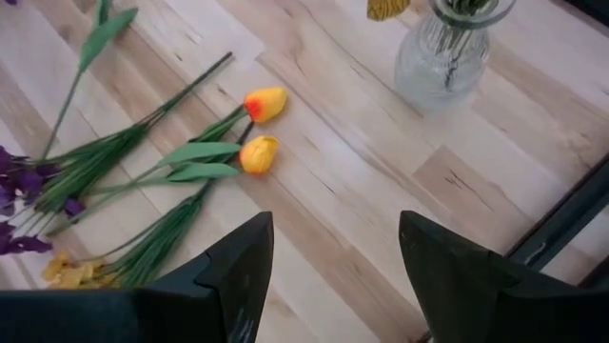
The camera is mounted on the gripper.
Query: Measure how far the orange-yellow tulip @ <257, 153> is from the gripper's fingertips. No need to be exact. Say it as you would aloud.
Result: twenty centimetres
